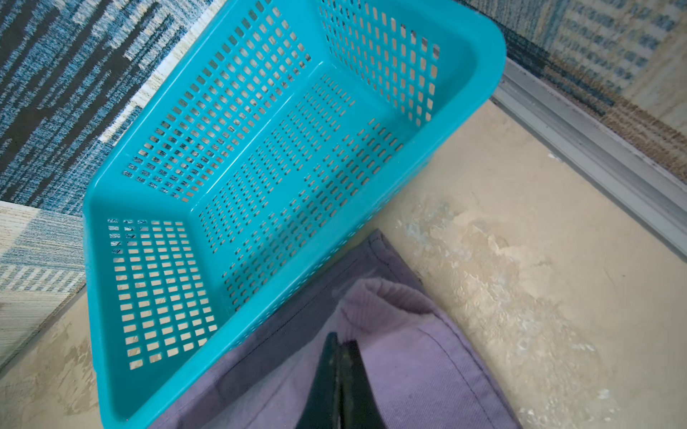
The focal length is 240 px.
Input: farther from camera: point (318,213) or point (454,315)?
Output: point (318,213)
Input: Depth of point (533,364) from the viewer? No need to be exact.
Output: It's 166 millimetres away.
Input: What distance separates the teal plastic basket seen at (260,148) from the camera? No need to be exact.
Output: It's about 323 millimetres away.
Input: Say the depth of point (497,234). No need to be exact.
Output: The camera is 192 millimetres from point (497,234).
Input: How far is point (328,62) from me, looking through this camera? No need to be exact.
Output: 301 millimetres, roughly.
